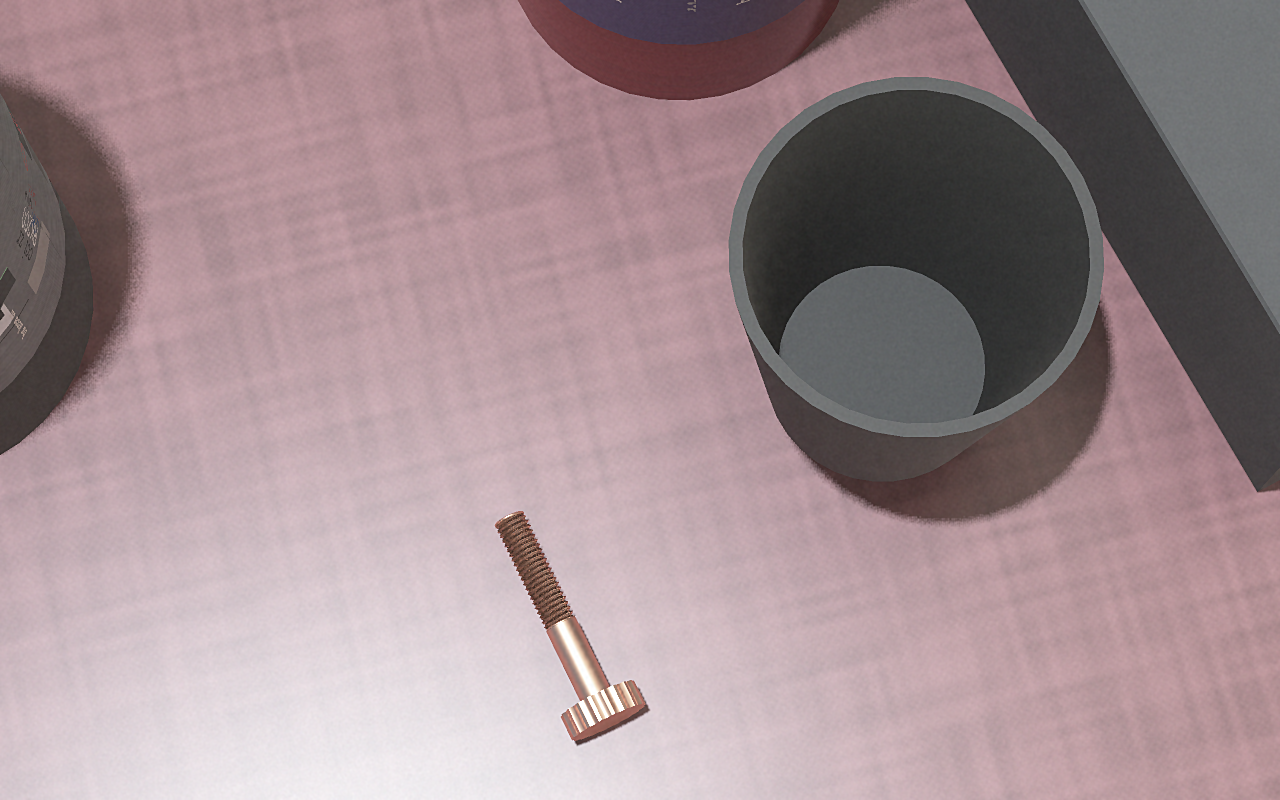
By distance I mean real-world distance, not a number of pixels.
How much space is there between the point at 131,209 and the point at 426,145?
0.074 m

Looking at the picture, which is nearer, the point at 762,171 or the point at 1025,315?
the point at 762,171

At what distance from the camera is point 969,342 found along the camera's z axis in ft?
2.516

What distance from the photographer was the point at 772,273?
728mm

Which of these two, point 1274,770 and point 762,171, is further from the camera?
point 1274,770

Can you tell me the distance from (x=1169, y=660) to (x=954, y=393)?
0.082 m

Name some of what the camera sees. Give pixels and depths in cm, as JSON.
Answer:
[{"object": "bolt", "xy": [567, 638], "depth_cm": 74.0}]

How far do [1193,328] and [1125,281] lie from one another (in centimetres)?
3.4

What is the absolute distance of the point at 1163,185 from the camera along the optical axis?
71.4 centimetres

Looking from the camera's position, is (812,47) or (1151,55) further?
(812,47)

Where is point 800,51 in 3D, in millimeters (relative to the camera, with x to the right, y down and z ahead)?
(40, -87, 786)

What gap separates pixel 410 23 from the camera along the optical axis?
79.0cm

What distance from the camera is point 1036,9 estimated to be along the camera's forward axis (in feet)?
2.425

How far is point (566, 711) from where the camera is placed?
735 millimetres

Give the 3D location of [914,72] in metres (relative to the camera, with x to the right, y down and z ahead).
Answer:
(0.068, -0.082, 0.788)

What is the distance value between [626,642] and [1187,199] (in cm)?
16.9

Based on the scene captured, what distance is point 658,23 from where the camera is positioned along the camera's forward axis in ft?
2.408

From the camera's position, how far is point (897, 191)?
0.731m
